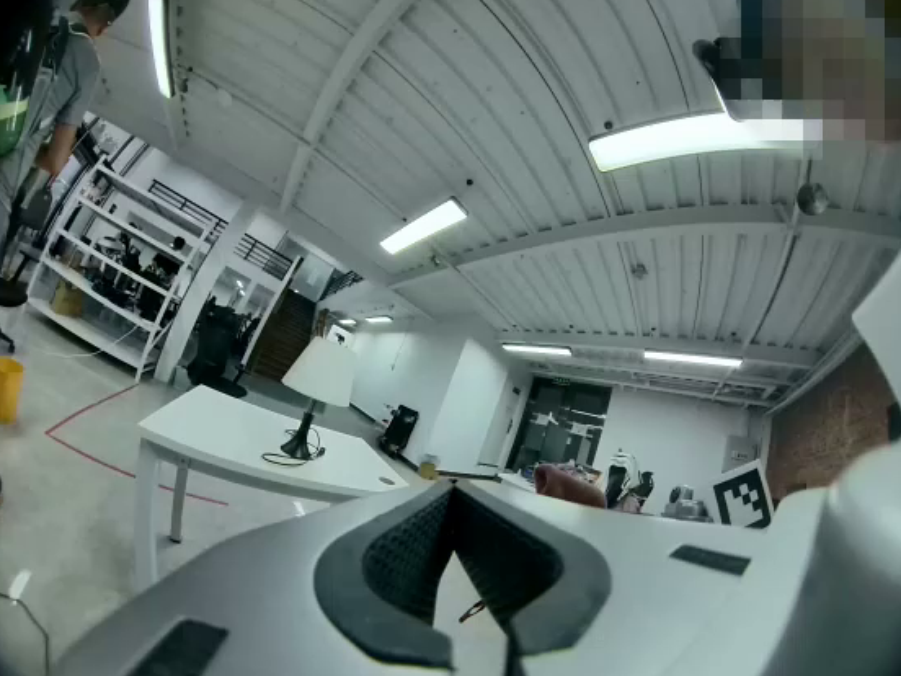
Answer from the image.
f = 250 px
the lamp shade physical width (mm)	173
